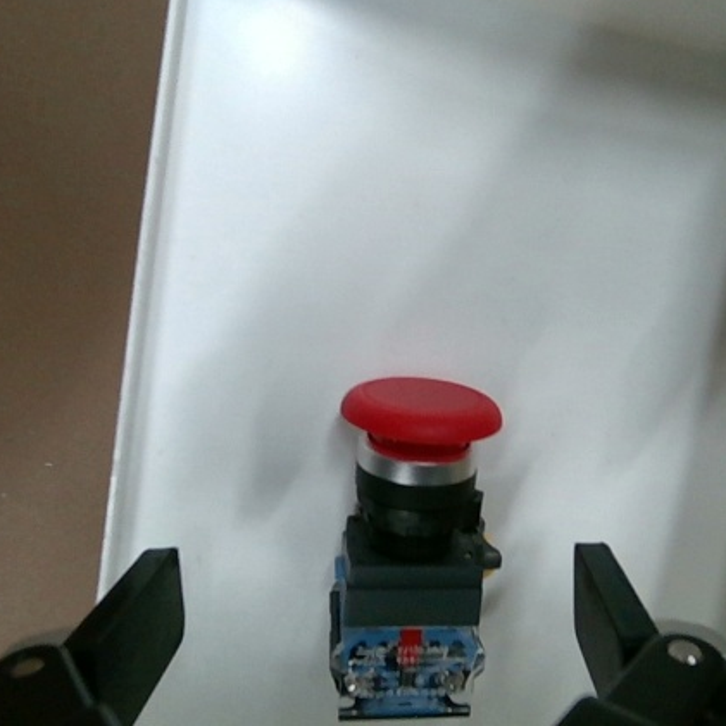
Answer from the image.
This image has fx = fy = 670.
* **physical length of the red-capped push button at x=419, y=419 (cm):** 4
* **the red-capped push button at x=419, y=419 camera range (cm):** 15
